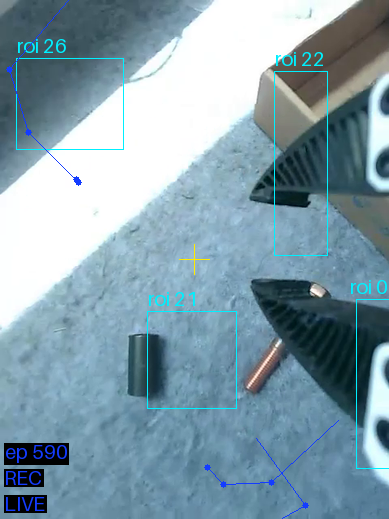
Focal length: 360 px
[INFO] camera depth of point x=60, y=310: 237 mm
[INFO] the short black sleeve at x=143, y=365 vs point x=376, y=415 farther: the short black sleeve at x=143, y=365
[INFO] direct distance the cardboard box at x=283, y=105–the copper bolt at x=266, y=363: 151 mm
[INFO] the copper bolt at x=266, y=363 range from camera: 216 mm
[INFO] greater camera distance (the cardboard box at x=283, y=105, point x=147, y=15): point x=147, y=15
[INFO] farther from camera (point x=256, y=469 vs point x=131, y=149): point x=131, y=149
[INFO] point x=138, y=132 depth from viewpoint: 261 mm
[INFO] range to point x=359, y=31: 250 mm
